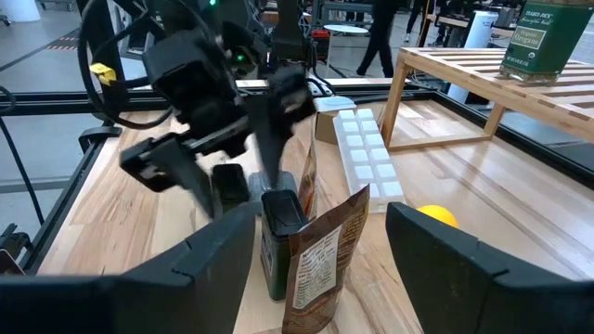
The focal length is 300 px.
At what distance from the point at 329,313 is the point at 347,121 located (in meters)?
0.30

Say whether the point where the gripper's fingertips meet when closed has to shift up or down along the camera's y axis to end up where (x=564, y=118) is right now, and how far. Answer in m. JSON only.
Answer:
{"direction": "up", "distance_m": 0.059}

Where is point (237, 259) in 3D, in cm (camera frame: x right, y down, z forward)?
(-1.6, 2.5, 8.1)

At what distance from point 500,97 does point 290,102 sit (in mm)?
218

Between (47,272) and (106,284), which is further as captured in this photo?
(47,272)

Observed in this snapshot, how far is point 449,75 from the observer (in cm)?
36.1

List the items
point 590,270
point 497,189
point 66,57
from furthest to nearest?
point 66,57 > point 497,189 > point 590,270

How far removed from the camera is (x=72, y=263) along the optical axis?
28.7 cm

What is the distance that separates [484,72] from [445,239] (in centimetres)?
34.9

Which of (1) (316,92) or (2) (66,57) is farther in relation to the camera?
(2) (66,57)

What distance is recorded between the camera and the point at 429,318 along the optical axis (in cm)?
8.0

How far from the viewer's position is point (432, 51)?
42.7 centimetres

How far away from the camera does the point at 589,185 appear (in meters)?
0.47

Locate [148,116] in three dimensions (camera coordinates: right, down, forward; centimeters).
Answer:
(-28.3, -9.5, 57.3)

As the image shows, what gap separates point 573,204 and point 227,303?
1.760ft

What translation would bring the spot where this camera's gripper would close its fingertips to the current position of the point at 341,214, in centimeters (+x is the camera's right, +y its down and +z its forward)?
(1.9, 1.3, 8.8)

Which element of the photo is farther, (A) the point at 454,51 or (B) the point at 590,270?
(A) the point at 454,51

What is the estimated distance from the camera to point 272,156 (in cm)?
23.9

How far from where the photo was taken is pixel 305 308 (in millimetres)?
218

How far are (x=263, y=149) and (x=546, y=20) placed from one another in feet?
1.01

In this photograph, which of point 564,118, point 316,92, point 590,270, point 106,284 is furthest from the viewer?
point 316,92

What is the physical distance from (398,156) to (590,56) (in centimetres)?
91.4

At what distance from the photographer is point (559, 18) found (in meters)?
0.28

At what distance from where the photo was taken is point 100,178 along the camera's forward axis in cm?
40.2

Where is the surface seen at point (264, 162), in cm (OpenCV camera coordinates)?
(-2.4, -0.3, 23.3)

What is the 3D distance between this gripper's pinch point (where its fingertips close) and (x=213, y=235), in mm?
46

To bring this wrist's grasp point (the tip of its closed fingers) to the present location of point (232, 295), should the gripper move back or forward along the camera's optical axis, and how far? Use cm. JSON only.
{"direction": "back", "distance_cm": 3.0}
